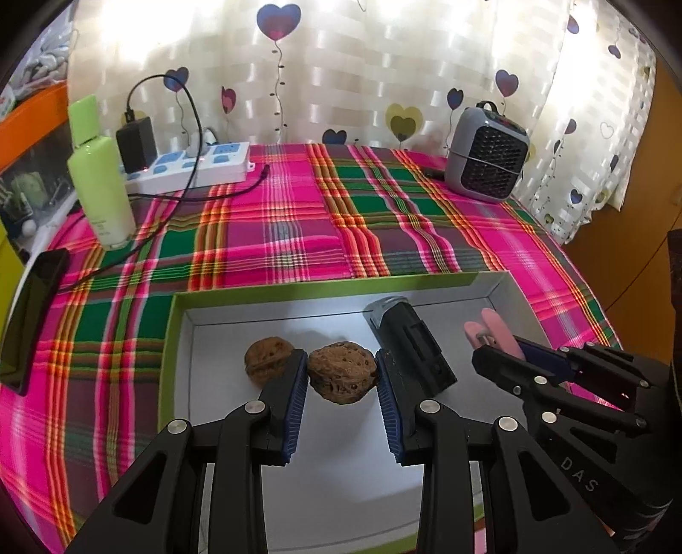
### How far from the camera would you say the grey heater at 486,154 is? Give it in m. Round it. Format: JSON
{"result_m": 0.27}

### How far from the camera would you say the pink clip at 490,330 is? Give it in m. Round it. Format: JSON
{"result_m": 0.13}

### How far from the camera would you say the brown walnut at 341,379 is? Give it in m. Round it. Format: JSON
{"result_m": 0.10}

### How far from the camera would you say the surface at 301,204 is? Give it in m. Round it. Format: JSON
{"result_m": 0.25}

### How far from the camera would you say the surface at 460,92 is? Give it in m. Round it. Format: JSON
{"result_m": 0.34}

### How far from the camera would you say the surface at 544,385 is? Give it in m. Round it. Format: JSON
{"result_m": 0.09}

